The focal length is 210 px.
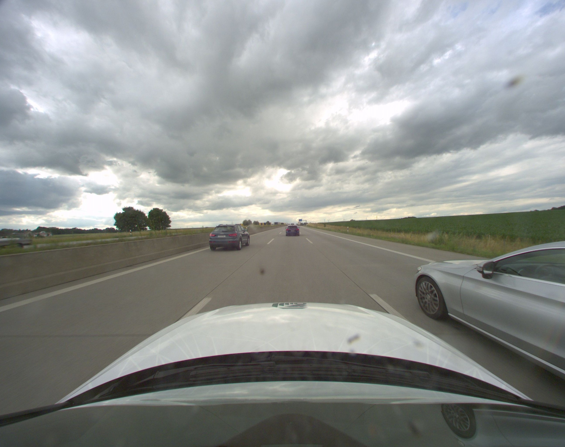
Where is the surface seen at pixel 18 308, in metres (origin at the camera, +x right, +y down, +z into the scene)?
(-5.06, 1.60, 3.99)

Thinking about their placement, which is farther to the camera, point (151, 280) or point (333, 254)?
point (333, 254)

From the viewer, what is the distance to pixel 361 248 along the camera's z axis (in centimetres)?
1277

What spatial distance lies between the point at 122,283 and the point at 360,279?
6.28m

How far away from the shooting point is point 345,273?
21.1 feet

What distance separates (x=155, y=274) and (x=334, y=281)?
5447 mm

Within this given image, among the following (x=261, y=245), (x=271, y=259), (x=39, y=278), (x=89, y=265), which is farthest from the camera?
(x=261, y=245)

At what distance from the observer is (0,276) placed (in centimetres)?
454

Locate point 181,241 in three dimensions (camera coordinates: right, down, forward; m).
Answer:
(-6.05, 1.12, 12.22)

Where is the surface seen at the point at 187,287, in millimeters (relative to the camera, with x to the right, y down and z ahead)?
(-2421, 1565, 5171)

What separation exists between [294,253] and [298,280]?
16.8 feet

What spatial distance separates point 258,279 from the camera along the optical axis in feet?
19.5

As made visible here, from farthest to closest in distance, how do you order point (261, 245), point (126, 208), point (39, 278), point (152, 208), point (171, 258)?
point (152, 208), point (126, 208), point (261, 245), point (171, 258), point (39, 278)

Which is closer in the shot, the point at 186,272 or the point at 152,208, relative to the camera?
the point at 186,272

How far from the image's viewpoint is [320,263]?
809cm

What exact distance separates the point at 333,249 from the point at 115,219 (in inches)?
2228

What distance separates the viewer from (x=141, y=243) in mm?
8938

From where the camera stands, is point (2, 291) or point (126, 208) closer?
point (2, 291)

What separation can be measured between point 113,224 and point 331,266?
58255 millimetres

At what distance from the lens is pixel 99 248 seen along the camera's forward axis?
275 inches

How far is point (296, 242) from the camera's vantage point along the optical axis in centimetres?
1732

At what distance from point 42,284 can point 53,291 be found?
57 centimetres

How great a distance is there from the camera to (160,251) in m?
10.1
